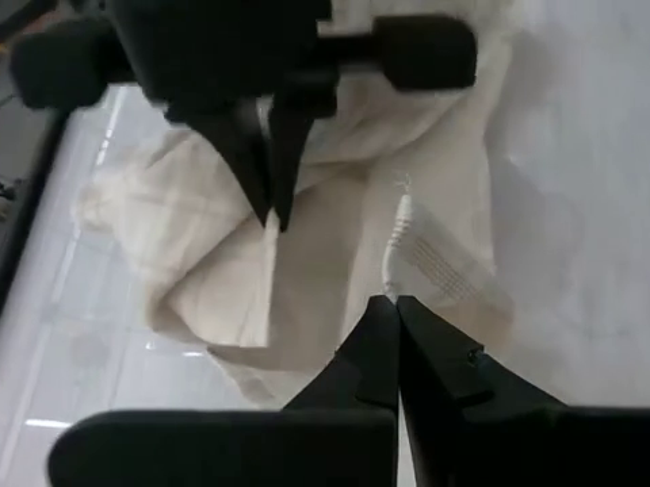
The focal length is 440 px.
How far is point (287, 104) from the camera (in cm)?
18.9
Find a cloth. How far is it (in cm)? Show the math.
Pixel: (256, 288)
Endpoints: (146, 318), (503, 77)
Apparent size = sqrt((503 - 146)^2 + (318 - 77)^2) = 431 px
Real size: about 25.2 cm
Distance = focal length * real size / apparent size = 440 * 25.2 / 431 = 25.7 cm
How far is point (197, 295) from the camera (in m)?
0.252
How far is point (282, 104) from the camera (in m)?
0.189
